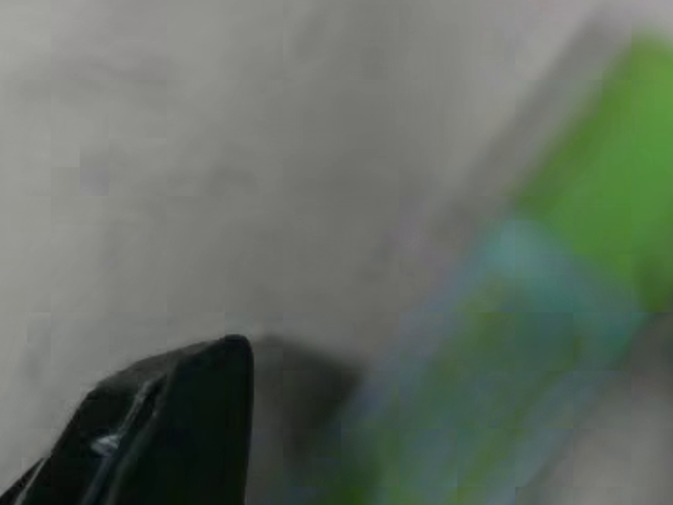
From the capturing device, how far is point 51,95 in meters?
0.123

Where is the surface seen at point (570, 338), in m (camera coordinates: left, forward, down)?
(-0.032, 0.096, 0.012)

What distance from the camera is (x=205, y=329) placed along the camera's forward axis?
107 mm

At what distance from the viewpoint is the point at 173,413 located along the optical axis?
0.073 metres

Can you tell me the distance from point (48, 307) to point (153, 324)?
1.8 cm

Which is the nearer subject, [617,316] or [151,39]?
[617,316]

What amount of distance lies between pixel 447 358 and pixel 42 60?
8.4cm

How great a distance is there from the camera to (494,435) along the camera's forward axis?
0.094m

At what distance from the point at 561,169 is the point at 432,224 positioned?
21mm

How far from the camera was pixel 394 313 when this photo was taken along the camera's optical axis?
102mm

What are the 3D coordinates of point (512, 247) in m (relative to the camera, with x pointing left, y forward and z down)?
(-0.026, 0.102, -0.001)

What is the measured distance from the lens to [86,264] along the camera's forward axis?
11.4 cm

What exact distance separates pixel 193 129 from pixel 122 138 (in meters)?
0.012

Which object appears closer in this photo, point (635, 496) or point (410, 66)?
point (635, 496)

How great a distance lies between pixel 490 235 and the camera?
103 mm

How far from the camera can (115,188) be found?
0.117 m

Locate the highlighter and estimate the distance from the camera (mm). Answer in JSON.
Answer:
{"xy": [543, 376], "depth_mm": 95}
